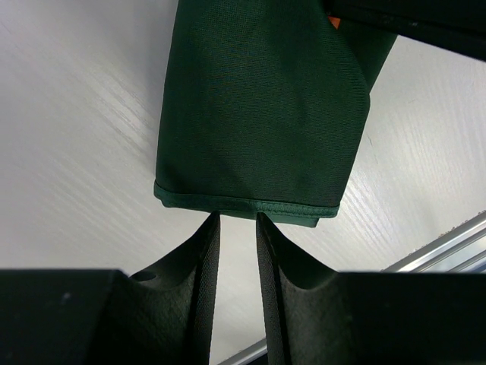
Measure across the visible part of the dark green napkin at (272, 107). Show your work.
Physical size: about 9.1 cm
Edges: (164, 92), (365, 120)
Apparent size = sqrt((365 - 164)^2 + (120 - 92)^2) = 203 px
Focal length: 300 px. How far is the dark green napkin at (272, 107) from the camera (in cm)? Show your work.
Depth = focal length * physical size / apparent size = 300 * 9.1 / 203 = 13.4 cm
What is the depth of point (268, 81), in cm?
12.1
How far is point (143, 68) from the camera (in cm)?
13.0
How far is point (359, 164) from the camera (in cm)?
18.1
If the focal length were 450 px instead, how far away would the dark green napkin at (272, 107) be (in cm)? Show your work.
Depth = focal length * physical size / apparent size = 450 * 9.1 / 203 = 20.2 cm
